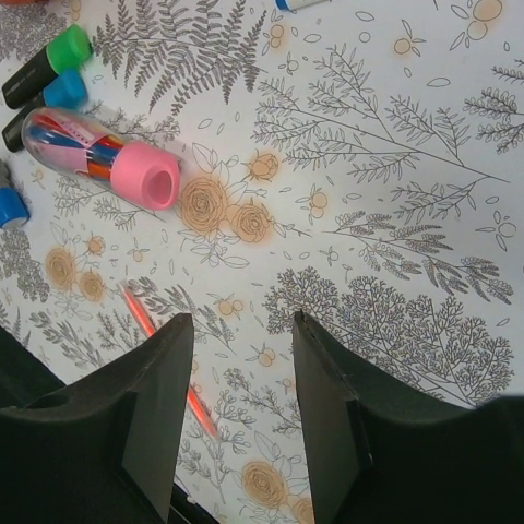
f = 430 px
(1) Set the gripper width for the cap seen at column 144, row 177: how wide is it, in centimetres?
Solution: approximately 5 cm
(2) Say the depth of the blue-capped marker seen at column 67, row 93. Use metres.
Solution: approximately 0.34 m
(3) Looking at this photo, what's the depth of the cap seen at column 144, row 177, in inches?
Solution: approximately 11 in
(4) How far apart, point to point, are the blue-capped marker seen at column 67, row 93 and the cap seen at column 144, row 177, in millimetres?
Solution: approximately 120 mm
